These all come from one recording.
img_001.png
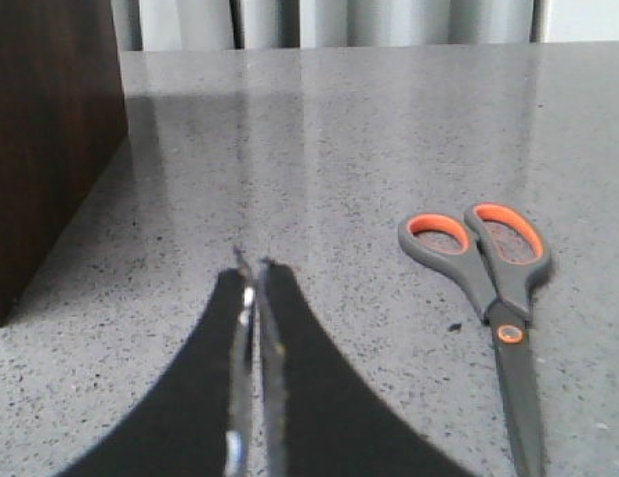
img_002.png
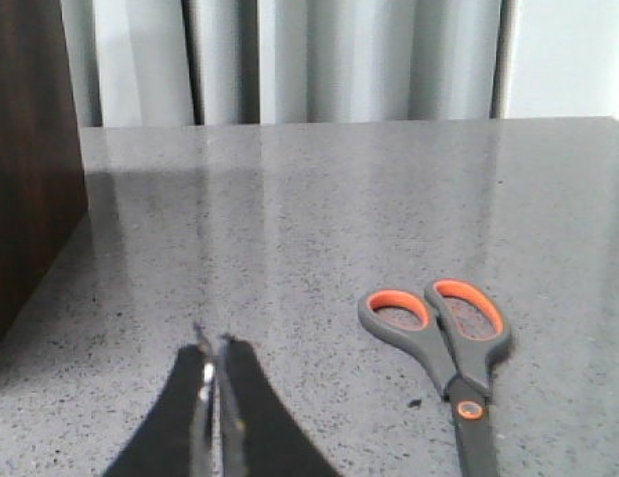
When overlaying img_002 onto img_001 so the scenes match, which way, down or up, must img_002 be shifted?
up
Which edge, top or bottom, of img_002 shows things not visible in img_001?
top
